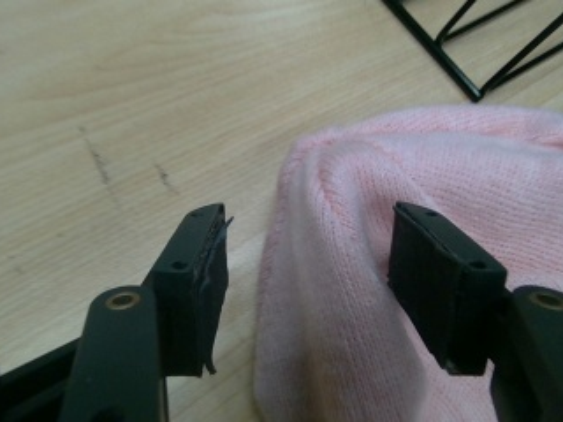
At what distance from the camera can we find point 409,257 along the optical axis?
0.295ft

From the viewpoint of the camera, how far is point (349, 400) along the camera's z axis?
0.084 m

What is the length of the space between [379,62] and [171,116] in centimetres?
10.0

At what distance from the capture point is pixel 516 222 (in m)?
0.118

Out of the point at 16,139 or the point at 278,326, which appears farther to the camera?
the point at 16,139

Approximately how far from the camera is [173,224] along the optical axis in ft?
0.490

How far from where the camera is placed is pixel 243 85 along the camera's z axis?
0.173 metres

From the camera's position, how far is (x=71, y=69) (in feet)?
0.553

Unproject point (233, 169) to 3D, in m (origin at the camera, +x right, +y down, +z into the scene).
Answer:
(-0.020, -0.017, 0.159)

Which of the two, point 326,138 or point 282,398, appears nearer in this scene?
point 282,398

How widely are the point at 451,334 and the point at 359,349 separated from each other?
0.066 ft

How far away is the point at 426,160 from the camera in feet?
0.395

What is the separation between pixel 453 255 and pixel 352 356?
0.031 metres

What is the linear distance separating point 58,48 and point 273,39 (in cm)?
10.0

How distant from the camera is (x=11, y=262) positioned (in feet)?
0.459

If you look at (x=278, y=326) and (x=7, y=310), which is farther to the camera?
(x=7, y=310)

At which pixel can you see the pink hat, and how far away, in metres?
[345,245], 0.093 metres

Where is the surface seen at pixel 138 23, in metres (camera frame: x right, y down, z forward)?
(-0.069, -0.090, 0.180)
